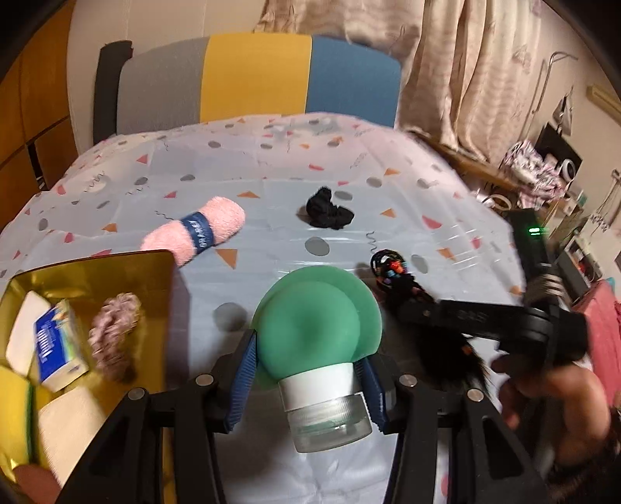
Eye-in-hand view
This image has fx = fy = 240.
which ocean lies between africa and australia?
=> the indian ocean lies between them.
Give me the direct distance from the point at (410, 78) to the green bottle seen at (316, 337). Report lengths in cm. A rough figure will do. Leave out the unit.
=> 124
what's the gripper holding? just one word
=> bottle
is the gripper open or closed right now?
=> it's partly open, with its jaws closed around something.
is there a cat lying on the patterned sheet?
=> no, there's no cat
